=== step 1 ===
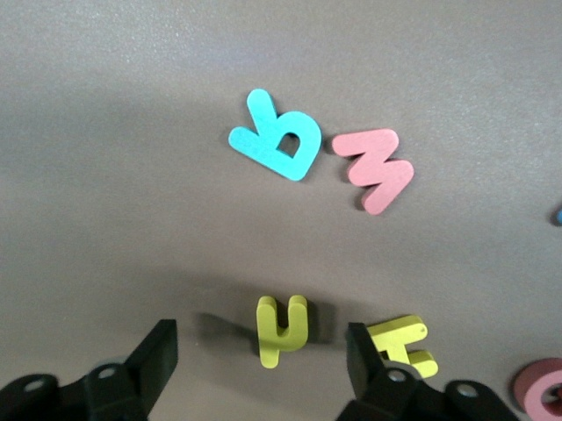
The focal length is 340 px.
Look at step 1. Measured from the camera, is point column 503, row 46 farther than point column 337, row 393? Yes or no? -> No
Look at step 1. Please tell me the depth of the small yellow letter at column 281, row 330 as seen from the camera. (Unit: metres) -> 0.160
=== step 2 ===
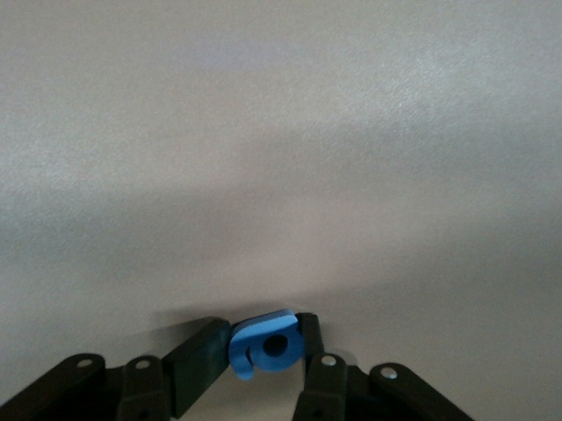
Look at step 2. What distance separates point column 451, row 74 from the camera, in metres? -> 0.146
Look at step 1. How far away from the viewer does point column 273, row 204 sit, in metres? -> 0.149
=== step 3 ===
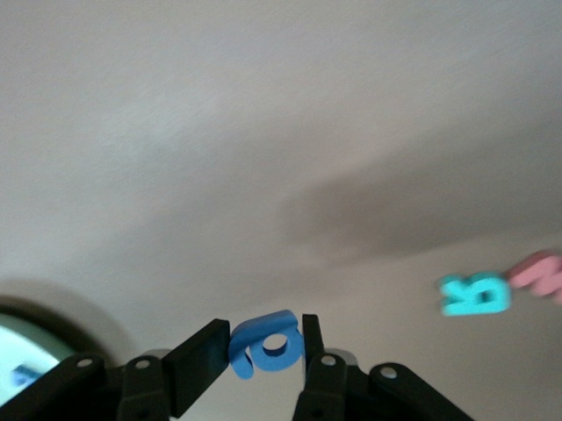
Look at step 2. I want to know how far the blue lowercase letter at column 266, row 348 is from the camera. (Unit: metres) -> 0.146
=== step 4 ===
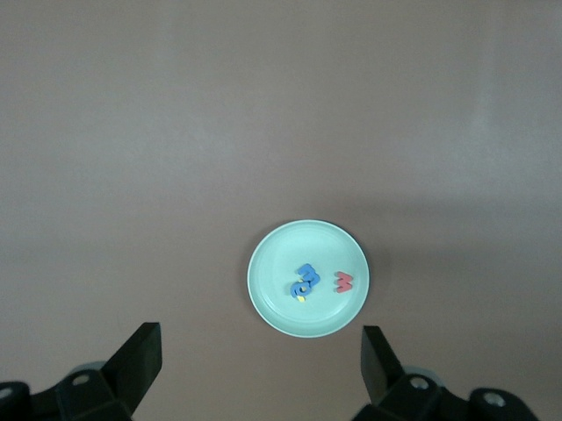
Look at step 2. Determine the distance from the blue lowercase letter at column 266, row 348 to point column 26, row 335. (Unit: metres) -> 0.104
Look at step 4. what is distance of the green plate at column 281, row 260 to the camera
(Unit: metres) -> 0.577
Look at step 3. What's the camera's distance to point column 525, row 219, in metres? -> 0.189
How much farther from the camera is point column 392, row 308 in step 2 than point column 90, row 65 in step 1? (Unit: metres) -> 0.022
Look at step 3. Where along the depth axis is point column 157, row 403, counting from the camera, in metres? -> 0.087
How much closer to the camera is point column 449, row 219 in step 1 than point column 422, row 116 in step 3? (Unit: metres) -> 0.031
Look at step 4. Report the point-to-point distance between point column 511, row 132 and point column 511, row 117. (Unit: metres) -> 0.025
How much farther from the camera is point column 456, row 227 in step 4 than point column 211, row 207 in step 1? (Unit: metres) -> 0.423
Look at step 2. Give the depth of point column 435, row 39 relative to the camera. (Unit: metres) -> 0.143
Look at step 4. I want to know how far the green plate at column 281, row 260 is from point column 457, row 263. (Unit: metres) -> 0.302
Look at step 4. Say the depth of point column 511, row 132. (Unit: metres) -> 0.555
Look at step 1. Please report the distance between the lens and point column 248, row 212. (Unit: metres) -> 0.150
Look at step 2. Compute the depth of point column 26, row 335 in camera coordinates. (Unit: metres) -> 0.146
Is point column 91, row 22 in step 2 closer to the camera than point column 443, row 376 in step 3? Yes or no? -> Yes
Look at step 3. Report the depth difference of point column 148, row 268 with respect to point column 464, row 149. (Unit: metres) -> 0.077
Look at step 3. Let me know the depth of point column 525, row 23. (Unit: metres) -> 0.154
